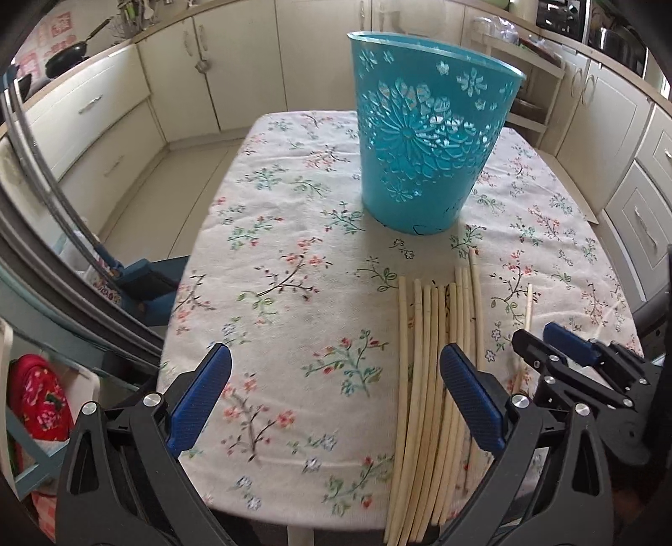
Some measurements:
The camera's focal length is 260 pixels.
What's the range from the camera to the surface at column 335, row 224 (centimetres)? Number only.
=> 23.0
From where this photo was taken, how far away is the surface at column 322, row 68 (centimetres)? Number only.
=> 82.0
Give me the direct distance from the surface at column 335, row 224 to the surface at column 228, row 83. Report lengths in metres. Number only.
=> 1.134
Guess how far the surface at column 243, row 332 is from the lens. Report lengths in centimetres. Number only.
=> 17.3
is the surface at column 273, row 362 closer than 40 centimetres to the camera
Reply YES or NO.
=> YES
